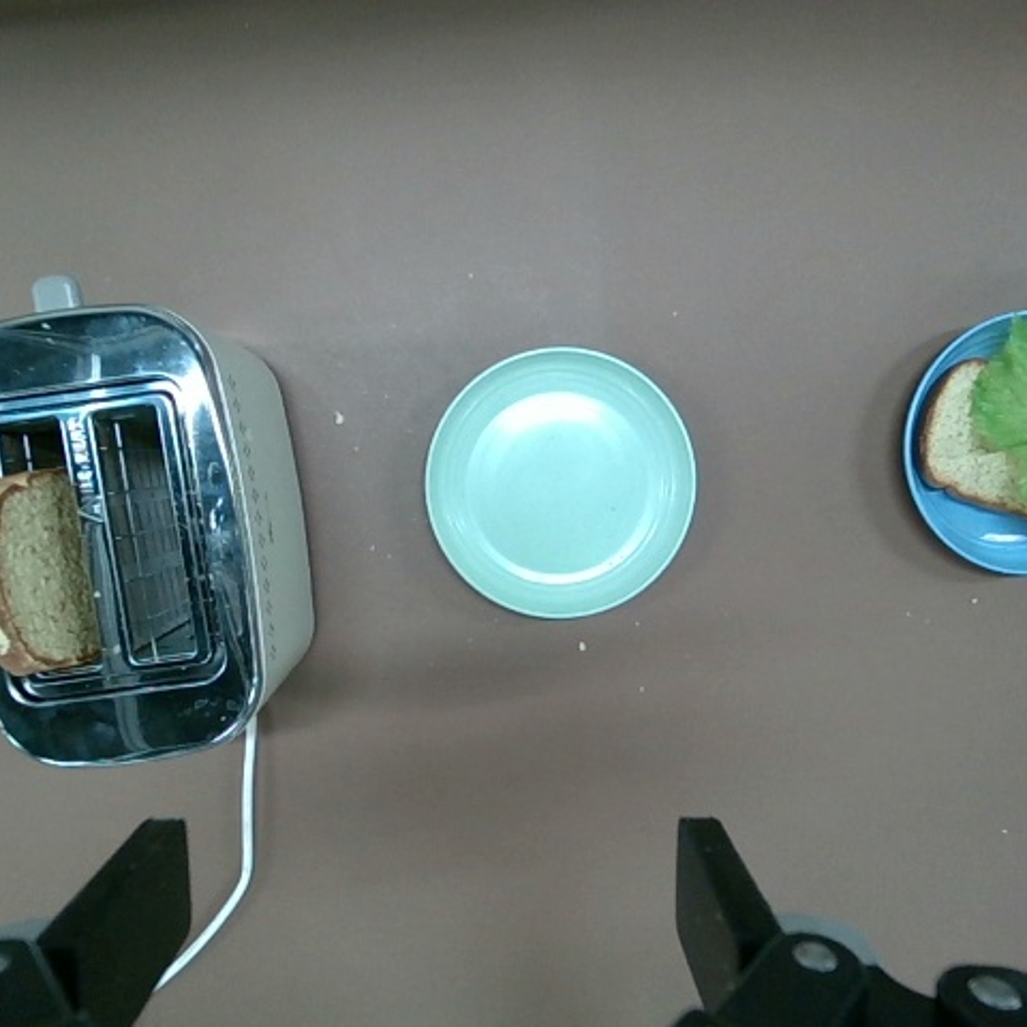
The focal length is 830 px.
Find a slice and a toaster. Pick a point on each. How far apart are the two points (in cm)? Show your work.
Slice: pixel (22, 555), depth ≈ 41.7 cm
Toaster: pixel (161, 416), depth ≈ 43.6 cm
Difference in the image plane ≈ 9.6 cm
Depth difference = 43.6 - 41.7 = 1.9 cm
Total distance = √(difference in the image plane² + depth difference²) = √(9.6² + 1.9²) = 9.8 cm
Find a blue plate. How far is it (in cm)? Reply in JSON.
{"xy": [1006, 544], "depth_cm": 63.2}
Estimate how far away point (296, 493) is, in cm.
59.7
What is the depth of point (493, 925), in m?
0.658
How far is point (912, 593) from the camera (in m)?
0.645
